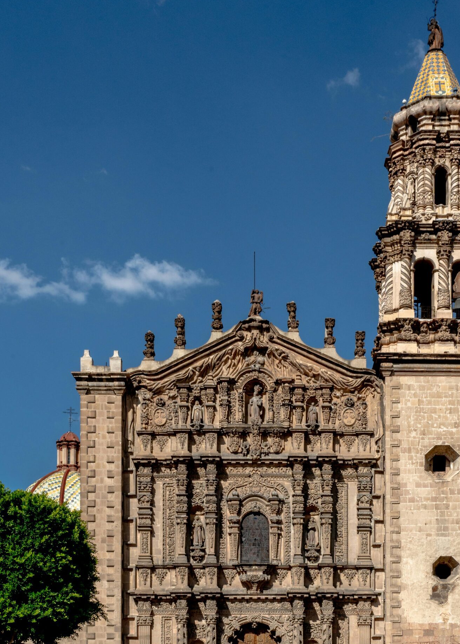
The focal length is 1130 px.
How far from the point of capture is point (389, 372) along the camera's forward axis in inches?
1794

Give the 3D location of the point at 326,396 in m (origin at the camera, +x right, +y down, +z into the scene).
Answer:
(3.95, 3.05, 46.19)

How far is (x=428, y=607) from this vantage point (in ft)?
142

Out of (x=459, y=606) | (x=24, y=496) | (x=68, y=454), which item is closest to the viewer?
(x=24, y=496)

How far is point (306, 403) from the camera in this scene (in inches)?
1829

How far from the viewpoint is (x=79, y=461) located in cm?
4534

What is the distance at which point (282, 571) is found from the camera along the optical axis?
4484 cm

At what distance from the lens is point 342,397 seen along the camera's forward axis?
152ft

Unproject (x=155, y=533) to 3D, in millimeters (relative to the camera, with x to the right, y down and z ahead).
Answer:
(-2980, 8518, 45410)

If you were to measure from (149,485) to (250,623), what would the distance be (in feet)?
22.1

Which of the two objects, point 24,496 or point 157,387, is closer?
point 24,496

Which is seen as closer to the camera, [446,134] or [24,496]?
[24,496]

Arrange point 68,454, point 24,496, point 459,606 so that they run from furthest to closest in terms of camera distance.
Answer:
1. point 68,454
2. point 459,606
3. point 24,496

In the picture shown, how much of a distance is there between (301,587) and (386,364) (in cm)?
947

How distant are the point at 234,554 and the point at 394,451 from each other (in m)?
7.59

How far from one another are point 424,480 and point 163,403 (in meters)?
11.0

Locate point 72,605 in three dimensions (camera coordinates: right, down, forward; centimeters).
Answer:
(-500, 898, 3578)

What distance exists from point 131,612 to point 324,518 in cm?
851

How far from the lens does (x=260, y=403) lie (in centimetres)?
4646

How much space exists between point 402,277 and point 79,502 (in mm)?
17071

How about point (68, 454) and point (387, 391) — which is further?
point (68, 454)

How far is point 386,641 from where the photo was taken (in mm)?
43333

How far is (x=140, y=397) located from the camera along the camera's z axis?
153 ft
